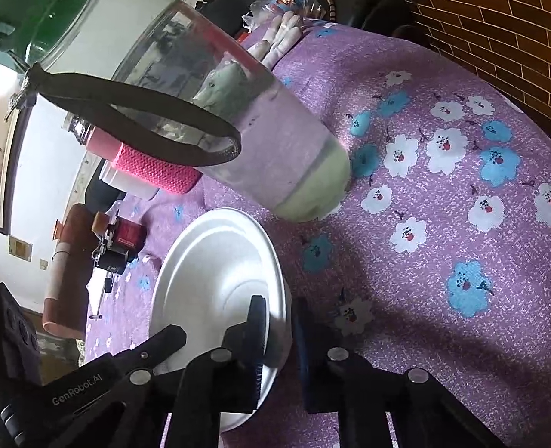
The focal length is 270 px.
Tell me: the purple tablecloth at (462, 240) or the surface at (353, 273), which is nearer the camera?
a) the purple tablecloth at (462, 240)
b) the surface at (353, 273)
a
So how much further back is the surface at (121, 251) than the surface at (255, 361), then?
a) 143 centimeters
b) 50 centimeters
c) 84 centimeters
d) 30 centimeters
d
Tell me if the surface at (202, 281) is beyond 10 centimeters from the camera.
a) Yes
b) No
a
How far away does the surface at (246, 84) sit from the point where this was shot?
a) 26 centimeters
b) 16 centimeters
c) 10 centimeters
c
